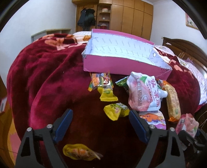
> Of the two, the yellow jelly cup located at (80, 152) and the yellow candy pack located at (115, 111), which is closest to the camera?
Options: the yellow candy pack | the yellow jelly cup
the yellow jelly cup
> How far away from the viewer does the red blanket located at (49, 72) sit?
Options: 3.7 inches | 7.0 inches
7.0 inches
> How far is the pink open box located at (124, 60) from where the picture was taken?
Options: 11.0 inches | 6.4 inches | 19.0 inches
6.4 inches
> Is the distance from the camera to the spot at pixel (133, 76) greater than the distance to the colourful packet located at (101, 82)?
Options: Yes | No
No
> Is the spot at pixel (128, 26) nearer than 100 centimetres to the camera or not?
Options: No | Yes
No
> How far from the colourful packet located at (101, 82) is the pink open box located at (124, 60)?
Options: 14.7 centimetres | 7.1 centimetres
7.1 centimetres
